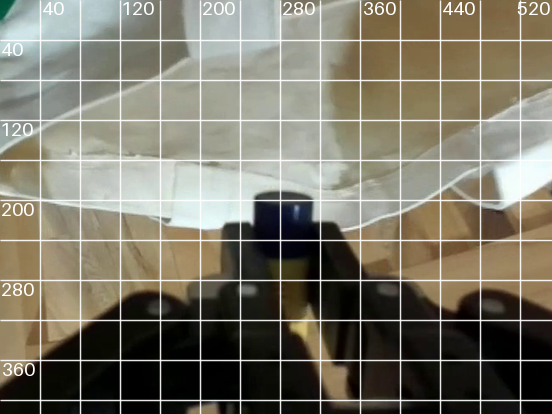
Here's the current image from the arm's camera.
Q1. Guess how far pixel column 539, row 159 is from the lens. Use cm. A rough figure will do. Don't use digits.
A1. Thirty-three centimetres

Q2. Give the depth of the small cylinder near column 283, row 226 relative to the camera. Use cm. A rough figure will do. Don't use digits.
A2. Sixteen centimetres

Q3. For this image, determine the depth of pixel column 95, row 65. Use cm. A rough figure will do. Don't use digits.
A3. Twenty-five centimetres

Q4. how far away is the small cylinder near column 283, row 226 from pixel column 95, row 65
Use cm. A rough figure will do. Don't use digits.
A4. Thirteen centimetres

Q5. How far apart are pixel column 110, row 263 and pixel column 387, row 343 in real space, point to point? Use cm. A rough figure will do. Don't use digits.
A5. One hundred fifty-nine centimetres

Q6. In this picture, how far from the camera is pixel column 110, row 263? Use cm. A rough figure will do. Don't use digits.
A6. One hundred sixty-three centimetres

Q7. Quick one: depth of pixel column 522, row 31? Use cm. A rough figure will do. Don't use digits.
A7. Thirty-six centimetres

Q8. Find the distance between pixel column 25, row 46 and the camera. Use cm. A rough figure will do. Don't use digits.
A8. Twenty-eight centimetres

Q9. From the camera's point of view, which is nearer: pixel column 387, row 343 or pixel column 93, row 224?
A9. Pixel column 387, row 343

